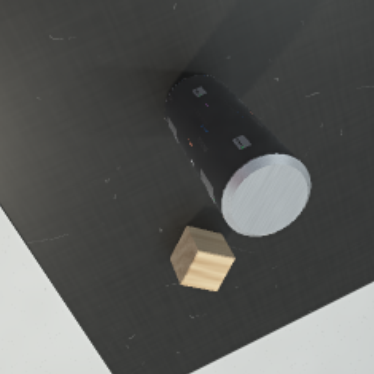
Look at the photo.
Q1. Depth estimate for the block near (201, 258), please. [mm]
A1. About 438 mm

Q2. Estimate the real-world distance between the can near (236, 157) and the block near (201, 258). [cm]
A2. About 16.3 cm

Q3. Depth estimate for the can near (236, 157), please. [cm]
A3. About 29.2 cm

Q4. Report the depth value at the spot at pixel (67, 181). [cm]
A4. About 40.7 cm

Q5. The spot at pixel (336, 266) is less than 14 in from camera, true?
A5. Nope

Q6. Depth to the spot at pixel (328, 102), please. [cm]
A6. About 43.8 cm

